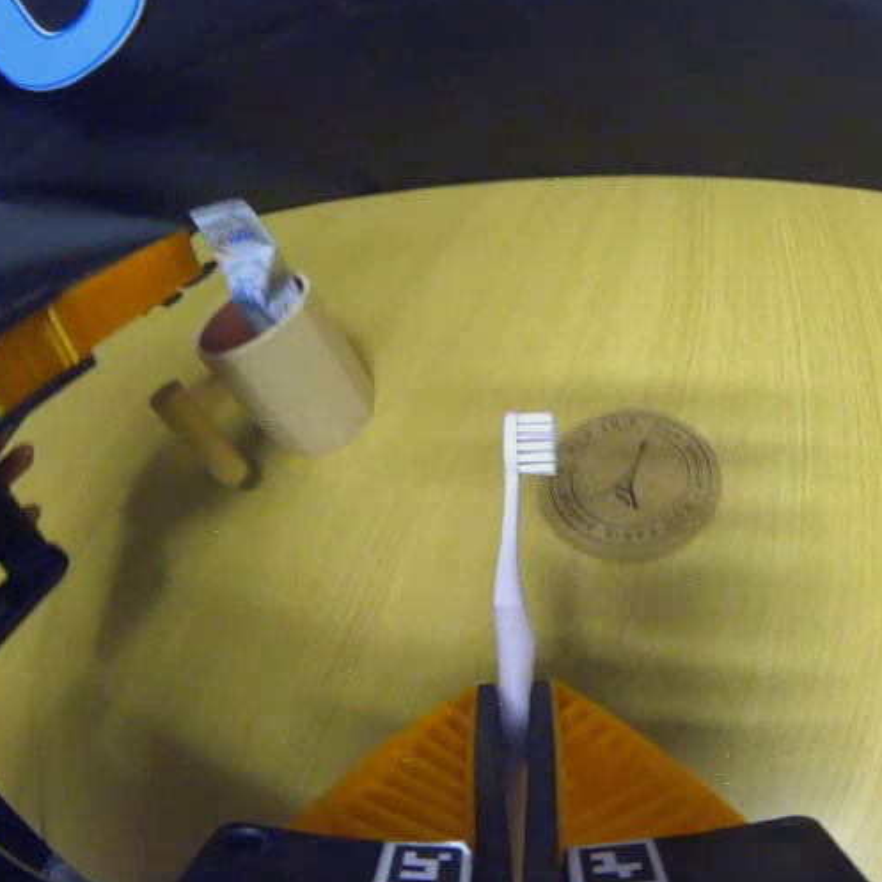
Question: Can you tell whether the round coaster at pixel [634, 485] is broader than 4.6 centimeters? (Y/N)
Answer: Y

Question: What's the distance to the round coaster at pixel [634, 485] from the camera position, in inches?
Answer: Somewhere near 11.2 inches.

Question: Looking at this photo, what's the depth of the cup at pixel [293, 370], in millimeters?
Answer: The camera is 305 millimeters from the cup at pixel [293, 370].

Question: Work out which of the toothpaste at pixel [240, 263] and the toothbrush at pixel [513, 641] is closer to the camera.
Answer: Pretty sure it's the toothbrush.

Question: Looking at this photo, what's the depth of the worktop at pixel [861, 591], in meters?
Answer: 0.213 meters or so.

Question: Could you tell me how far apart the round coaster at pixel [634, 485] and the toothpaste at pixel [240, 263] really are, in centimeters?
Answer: Estimated: 24.4 centimeters.

